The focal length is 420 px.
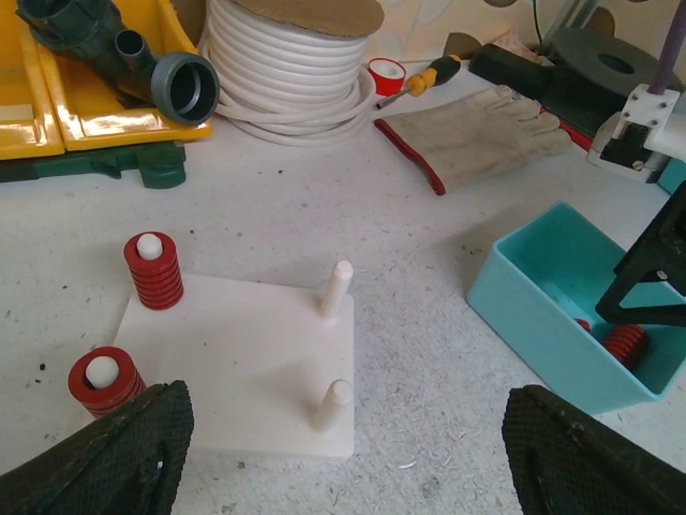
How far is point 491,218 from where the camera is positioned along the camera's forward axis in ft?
1.445

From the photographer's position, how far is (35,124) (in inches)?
12.63

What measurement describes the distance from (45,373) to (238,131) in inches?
11.19

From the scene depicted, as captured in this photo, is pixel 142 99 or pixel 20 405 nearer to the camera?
pixel 20 405

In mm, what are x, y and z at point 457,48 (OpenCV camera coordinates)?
(166, -330, 640)

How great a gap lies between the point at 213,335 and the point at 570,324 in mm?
245

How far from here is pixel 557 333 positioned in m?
0.298

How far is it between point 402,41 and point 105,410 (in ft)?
1.873

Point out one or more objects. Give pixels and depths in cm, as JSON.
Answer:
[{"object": "white peg board", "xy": [247, 364], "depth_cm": 27.8}]

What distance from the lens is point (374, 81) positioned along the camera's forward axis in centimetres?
48.5

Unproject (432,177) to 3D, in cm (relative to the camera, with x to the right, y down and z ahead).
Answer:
(8.7, -8.9, 43.8)

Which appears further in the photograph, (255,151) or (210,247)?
(255,151)

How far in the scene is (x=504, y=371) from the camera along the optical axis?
0.330 m

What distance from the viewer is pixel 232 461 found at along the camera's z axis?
0.829ft

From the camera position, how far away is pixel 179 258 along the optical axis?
329 millimetres

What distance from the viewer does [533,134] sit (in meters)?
0.520

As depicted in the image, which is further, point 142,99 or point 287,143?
point 287,143

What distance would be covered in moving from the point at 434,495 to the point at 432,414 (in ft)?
0.169
